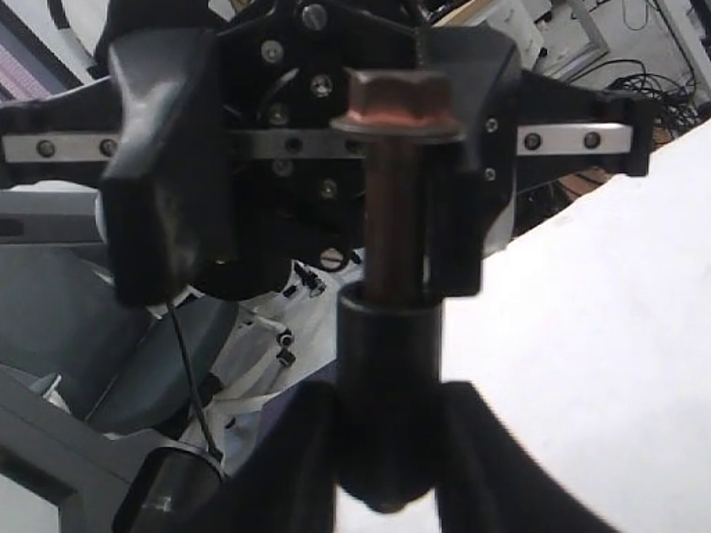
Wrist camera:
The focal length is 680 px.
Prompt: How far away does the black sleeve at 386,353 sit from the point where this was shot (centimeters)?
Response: Close to 10.3 cm.

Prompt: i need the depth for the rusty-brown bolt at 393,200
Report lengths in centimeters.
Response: The rusty-brown bolt at 393,200 sits about 9.9 cm away.

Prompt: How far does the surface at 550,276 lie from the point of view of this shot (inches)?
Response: Depth: 24.5 in.

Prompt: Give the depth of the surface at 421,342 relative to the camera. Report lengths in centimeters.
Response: It's 10.4 cm away.

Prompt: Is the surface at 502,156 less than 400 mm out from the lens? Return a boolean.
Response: true

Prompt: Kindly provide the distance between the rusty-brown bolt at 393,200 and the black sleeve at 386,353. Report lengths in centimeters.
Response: They're about 2.3 cm apart.

